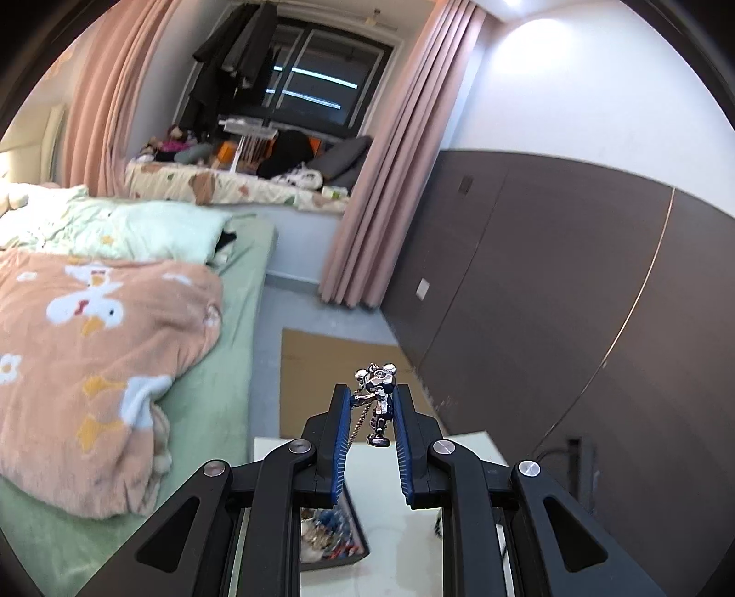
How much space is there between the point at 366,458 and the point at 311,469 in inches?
14.46

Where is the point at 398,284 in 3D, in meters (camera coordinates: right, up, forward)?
(0.180, 0.226, 1.809)

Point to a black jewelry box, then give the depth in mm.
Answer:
(332, 537), 247 mm

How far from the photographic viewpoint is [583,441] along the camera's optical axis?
188mm

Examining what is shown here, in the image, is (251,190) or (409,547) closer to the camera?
(409,547)

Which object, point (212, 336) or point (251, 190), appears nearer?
point (212, 336)

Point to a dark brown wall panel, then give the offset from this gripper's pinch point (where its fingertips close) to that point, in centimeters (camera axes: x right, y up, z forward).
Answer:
(573, 299), offset (62.1, 9.7, 56.8)

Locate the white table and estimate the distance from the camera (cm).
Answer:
(394, 524), 30.7 cm

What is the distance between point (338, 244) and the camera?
1.60m

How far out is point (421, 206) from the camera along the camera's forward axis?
1.68 metres

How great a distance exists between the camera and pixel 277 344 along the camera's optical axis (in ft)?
4.25

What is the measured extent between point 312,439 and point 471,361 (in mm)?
1098

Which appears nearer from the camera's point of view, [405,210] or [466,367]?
[466,367]

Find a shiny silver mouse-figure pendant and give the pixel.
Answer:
(377, 399)

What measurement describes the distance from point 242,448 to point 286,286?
154.9 cm

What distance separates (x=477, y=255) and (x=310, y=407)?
936mm

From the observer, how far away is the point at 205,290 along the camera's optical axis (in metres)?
0.53

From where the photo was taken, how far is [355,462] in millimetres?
384

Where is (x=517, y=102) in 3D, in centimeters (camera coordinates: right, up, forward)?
(73.9, 108.5, 95.5)

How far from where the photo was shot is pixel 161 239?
1.970 ft

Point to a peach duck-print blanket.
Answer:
(92,348)

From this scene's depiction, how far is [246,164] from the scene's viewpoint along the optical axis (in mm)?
1803
